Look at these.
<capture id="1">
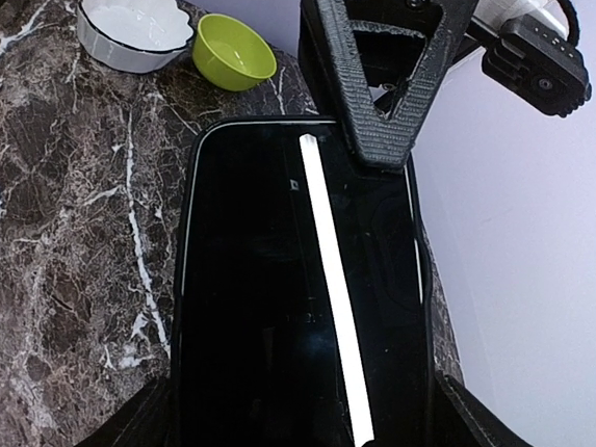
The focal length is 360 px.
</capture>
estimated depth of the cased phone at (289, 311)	9.3 centimeters
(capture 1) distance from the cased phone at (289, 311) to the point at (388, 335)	2.7 centimeters
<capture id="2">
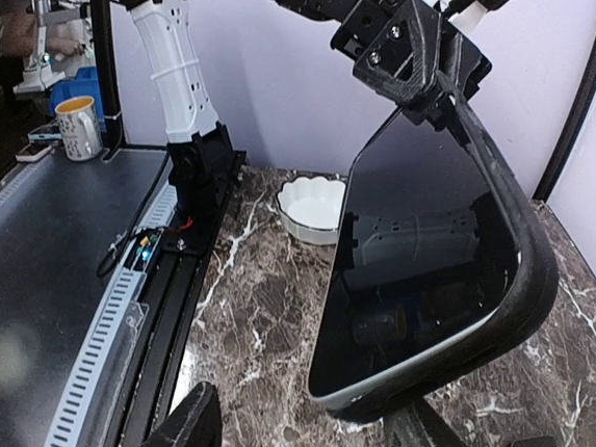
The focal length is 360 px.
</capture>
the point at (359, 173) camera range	18.0 centimeters
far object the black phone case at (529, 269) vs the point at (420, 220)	The point at (420, 220)
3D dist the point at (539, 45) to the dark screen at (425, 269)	74.2 centimeters
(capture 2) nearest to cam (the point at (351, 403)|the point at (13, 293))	The point at (351, 403)
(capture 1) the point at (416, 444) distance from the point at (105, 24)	43.6 centimeters
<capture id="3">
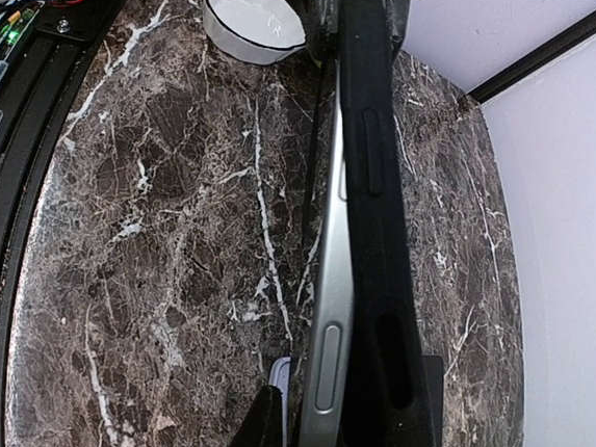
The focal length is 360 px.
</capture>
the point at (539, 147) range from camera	59.2 centimeters
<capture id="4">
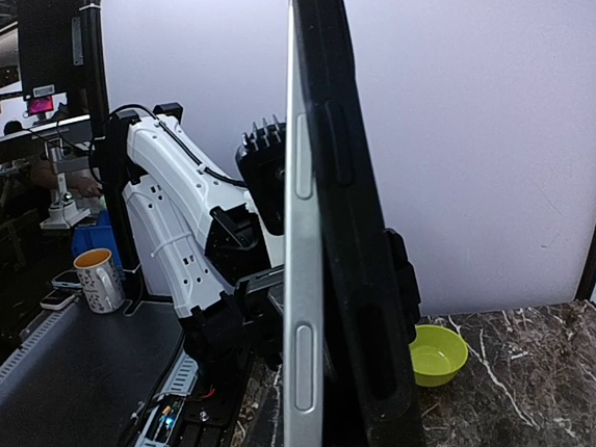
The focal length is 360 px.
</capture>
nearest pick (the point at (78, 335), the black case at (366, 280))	The black case at (366, 280)
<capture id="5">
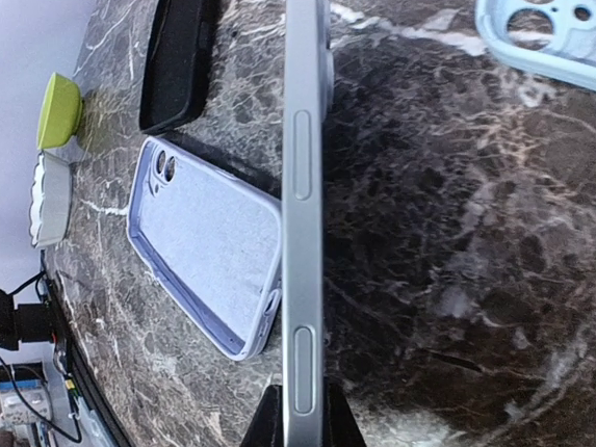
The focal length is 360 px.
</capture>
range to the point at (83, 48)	48.4 centimeters
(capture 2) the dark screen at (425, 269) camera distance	8.3 centimeters
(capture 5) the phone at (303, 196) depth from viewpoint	6.8 centimeters
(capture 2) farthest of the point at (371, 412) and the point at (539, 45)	The point at (539, 45)
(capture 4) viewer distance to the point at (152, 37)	54.4 centimeters
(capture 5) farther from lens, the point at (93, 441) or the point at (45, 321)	The point at (45, 321)
